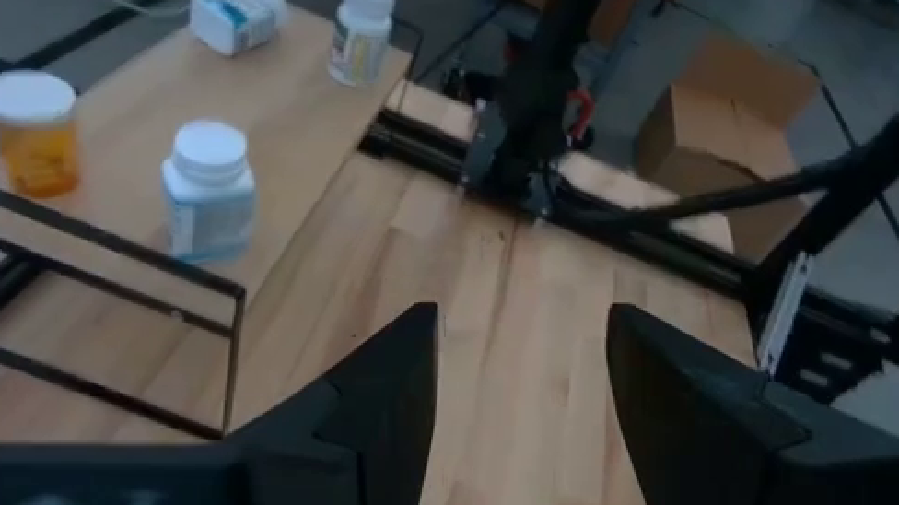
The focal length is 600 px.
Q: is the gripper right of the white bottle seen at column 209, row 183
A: yes
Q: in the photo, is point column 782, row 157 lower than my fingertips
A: no
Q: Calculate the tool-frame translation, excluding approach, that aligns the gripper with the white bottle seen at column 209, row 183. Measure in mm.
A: 165 millimeters to the left; 35 millimeters down
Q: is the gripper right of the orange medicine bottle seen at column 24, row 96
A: yes
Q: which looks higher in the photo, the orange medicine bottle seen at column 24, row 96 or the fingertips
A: the orange medicine bottle seen at column 24, row 96
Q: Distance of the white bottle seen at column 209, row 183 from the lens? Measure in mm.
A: 341 millimeters
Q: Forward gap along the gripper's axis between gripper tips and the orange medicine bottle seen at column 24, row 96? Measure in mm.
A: 251 millimeters
